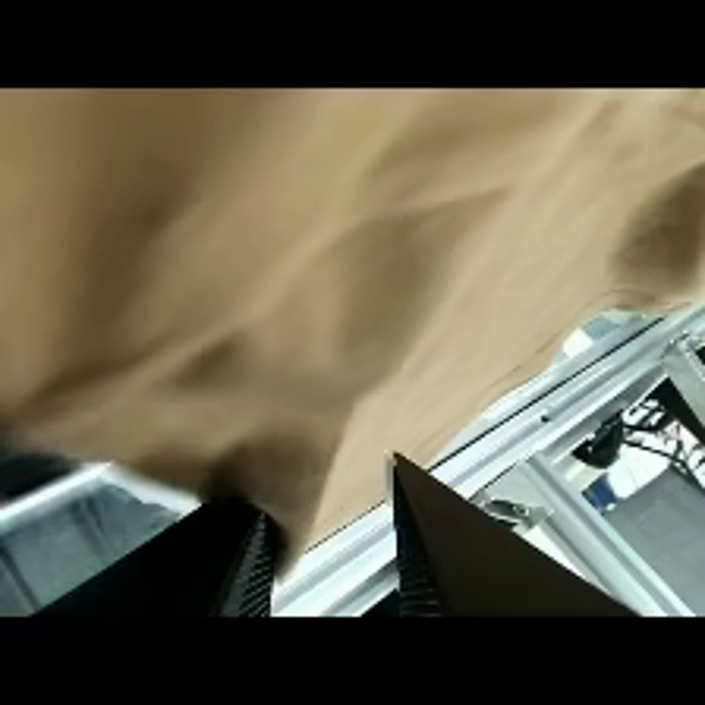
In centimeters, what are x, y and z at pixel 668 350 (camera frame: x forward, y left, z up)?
(47.8, -21.5, 0.9)

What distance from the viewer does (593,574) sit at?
364 millimetres

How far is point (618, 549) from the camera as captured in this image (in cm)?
36.6

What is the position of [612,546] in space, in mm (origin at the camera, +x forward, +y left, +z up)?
(366, -137, -88)

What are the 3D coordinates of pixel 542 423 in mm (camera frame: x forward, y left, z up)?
(396, -112, -31)

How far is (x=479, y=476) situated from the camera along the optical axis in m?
0.37

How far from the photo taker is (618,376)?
17.50 inches

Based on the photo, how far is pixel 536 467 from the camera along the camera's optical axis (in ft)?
1.24

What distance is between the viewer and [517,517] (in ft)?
1.21

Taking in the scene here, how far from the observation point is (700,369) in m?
0.47

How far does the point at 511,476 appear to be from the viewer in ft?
1.23

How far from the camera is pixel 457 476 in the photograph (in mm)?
364
